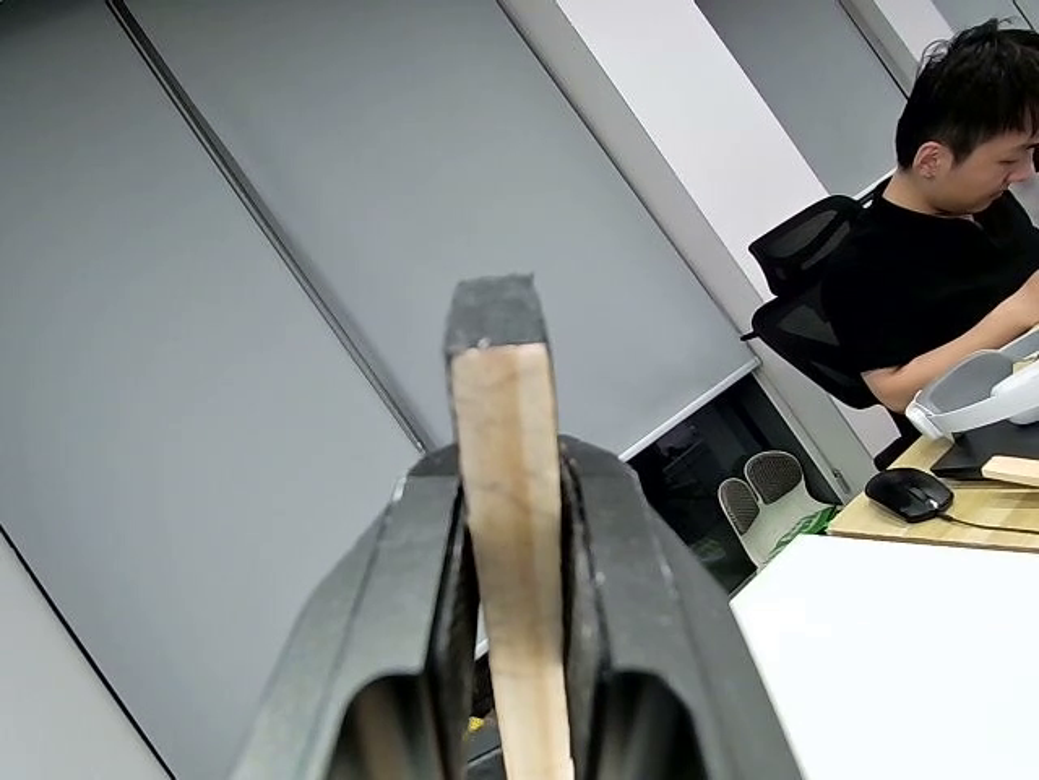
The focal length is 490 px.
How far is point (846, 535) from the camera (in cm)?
58.4
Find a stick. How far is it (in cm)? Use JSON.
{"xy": [499, 364], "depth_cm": 6.4}
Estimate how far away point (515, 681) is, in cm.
8.3
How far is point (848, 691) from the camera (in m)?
0.39
